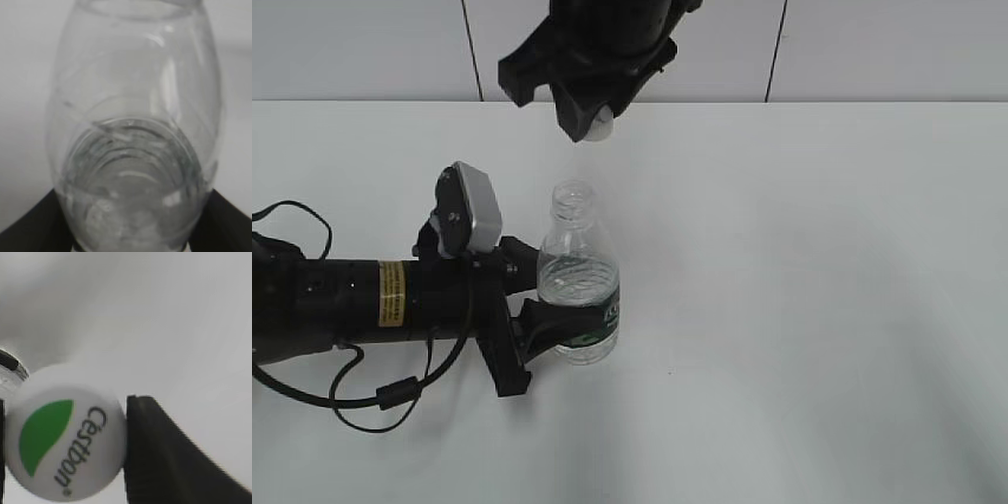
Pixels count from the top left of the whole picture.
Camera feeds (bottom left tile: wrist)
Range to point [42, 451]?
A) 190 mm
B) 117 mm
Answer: B) 117 mm
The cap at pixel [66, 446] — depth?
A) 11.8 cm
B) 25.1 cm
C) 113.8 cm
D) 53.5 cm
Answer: A) 11.8 cm
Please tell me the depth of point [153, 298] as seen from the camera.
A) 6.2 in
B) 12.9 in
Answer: B) 12.9 in
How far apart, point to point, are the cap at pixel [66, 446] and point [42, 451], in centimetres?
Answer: 0.6 cm.
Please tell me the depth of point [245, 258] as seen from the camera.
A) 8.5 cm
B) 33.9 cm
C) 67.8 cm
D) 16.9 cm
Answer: B) 33.9 cm
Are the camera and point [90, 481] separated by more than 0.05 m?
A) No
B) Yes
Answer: B) Yes
